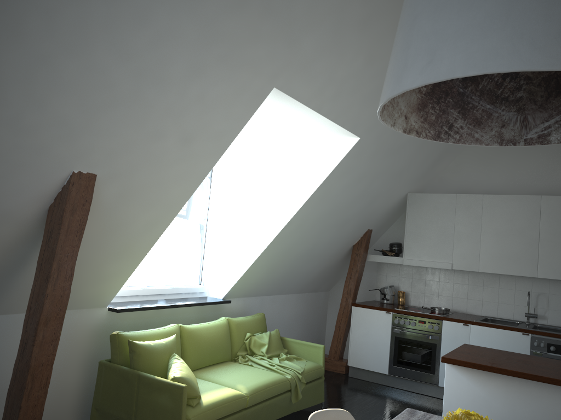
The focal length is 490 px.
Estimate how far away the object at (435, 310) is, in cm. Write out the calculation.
Edges: (421, 307), (450, 310)
Actual size: about 34.7 cm
Size in the image = sqrt((450 - 421)^2 + (310 - 307)^2) = 29 px
Distance = focal length * actual size / size in the image = 490 * 34.7 / 29 = 586.3 cm
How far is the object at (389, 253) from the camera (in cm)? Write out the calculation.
Edges: (378, 251), (399, 256)
Actual size: about 28.1 cm
Size in the image = sqrt((399 - 378)^2 + (256 - 251)^2) = 22 px
Distance = focal length * actual size / size in the image = 490 * 28.1 / 22 = 625.9 cm
